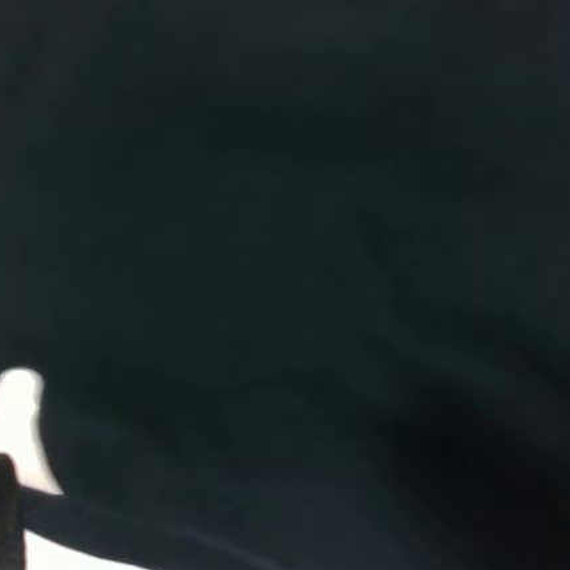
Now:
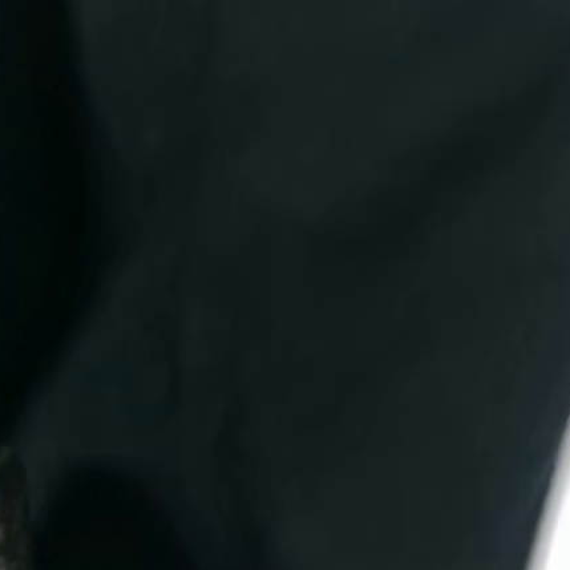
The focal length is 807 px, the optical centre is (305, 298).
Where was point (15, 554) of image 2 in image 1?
on the gripper
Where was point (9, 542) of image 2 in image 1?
on the gripper
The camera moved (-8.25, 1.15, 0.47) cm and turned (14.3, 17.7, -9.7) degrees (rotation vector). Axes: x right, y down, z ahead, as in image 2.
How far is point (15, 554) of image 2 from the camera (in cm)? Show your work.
Same point in image 1: it moves with the camera, so can't triangulate
Depth ≈ 12.3 cm
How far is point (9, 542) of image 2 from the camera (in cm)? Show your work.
Same point in image 1: it moves with the camera, so can't triangulate
Depth ≈ 12.1 cm
